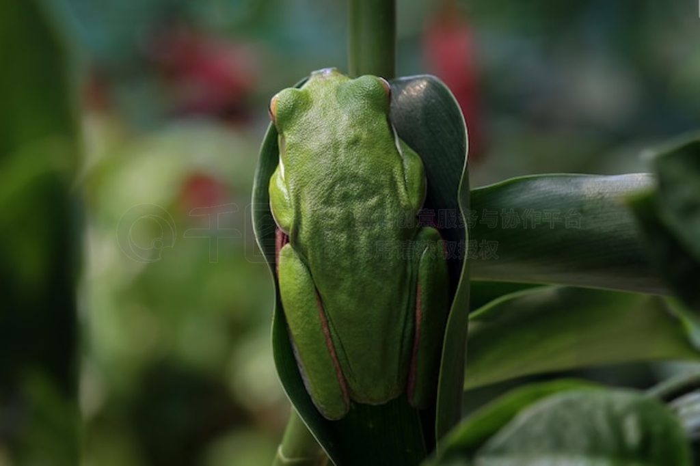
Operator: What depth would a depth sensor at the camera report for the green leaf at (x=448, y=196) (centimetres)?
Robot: 29.0 centimeters
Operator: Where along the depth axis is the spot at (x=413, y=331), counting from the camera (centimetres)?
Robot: 28.9 centimeters
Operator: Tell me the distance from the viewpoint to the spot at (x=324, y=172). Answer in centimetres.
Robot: 30.4 centimeters
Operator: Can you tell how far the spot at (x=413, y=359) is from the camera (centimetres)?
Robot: 29.0 centimeters
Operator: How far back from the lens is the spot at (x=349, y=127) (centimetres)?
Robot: 30.8 centimeters
